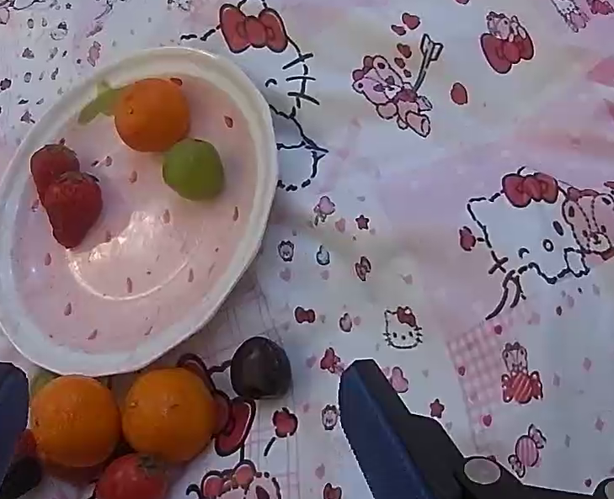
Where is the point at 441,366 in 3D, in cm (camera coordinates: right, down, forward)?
(5.2, 4.4, 19.0)

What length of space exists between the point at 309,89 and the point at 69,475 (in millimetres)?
230

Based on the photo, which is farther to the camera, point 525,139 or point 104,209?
point 104,209

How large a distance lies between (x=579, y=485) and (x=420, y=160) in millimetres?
153

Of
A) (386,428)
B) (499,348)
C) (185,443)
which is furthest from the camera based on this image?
(185,443)

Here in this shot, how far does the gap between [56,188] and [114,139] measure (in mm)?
55

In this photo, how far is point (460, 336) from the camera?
0.619 feet

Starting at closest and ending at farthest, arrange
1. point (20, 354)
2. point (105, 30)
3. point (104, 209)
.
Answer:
point (20, 354), point (104, 209), point (105, 30)

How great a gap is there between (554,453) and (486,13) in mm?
194

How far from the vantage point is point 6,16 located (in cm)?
39.7

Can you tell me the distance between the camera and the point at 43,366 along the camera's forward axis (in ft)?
0.785

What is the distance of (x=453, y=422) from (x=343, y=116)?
0.496 ft

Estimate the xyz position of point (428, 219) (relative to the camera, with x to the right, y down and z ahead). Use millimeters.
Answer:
(49, -12, 205)

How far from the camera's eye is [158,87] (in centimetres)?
27.2

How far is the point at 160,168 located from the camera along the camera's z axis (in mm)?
293

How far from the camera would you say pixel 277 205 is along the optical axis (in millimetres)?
244

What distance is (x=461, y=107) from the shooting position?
23.0 cm

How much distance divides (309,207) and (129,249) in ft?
0.374

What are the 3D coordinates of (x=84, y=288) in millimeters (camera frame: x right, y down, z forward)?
(-129, 23, 283)

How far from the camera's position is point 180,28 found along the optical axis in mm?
304

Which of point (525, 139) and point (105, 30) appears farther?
point (105, 30)

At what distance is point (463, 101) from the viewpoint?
230 millimetres

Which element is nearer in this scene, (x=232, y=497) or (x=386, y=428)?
(x=386, y=428)
